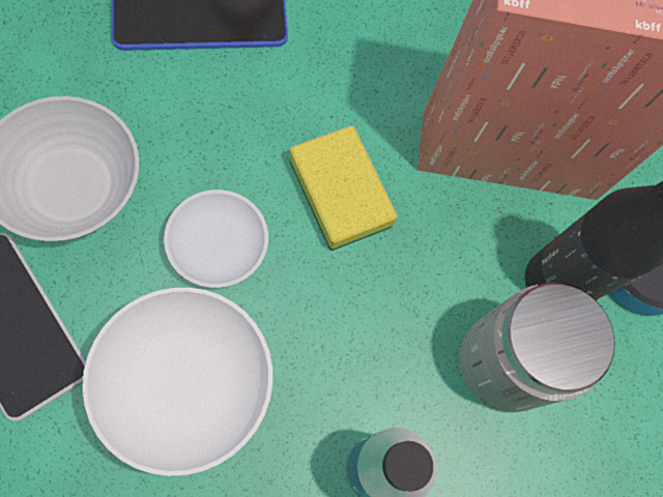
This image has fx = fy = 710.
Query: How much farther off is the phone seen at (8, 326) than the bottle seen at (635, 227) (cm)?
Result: Depth difference is 9.8 centimetres.
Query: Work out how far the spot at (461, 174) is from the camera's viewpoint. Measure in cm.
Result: I'd say 63.6 centimetres.
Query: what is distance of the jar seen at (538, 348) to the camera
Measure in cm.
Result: It's 47.8 centimetres away.
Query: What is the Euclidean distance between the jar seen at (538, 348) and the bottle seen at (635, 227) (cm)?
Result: It's about 10.1 centimetres.
